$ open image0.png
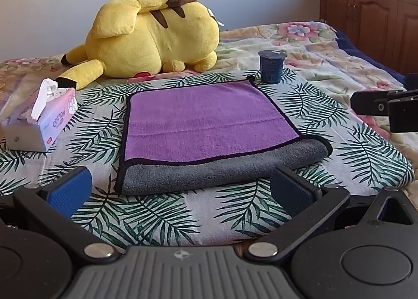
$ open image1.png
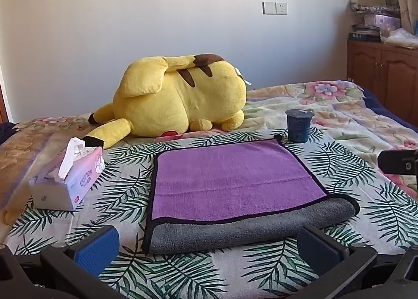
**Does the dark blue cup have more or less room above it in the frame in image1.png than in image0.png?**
more

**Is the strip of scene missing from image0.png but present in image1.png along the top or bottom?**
top

